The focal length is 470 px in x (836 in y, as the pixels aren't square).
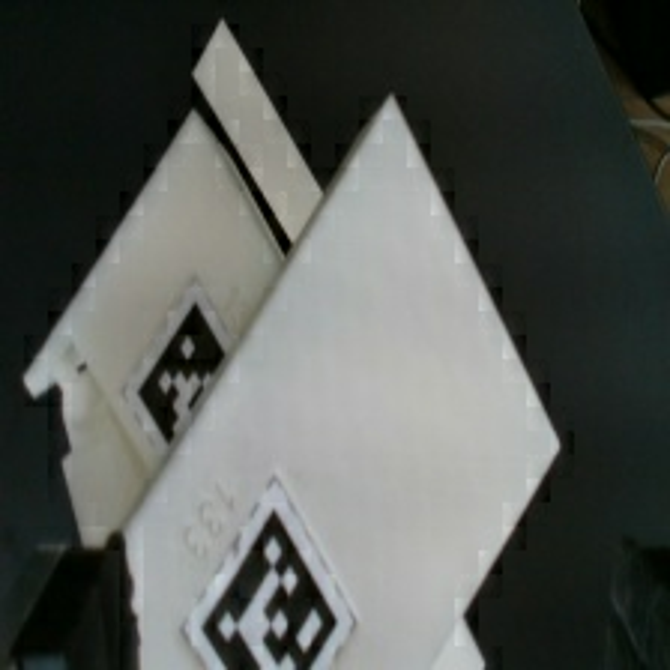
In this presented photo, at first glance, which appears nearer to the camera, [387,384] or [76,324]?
[387,384]

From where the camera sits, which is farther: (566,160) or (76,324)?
(566,160)

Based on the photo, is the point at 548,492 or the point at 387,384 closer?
the point at 387,384

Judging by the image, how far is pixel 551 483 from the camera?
287 mm

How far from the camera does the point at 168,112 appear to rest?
0.808 ft

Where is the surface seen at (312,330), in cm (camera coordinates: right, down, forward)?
(-0.6, 0.0, 9.5)

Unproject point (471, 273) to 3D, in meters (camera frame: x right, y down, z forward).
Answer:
(0.028, -0.007, 0.100)

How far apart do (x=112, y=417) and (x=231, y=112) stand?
0.119 m

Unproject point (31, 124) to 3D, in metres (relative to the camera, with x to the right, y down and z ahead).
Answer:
(-0.155, -0.058, 0.238)

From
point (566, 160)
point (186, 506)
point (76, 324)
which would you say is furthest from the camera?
point (566, 160)

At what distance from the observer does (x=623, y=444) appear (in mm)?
291

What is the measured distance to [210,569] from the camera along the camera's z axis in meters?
0.095

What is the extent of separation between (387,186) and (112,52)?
202mm

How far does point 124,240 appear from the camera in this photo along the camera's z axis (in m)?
0.119

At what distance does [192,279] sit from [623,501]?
0.926 ft

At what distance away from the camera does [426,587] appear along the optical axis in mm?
102

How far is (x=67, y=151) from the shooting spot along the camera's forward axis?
0.792 ft

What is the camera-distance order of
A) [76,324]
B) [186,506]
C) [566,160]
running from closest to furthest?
[186,506], [76,324], [566,160]

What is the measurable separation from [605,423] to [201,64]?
257 millimetres

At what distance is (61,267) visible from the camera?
245 millimetres

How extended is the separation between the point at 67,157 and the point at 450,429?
22.3 centimetres

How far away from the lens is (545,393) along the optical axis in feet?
0.927

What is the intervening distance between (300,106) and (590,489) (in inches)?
8.51
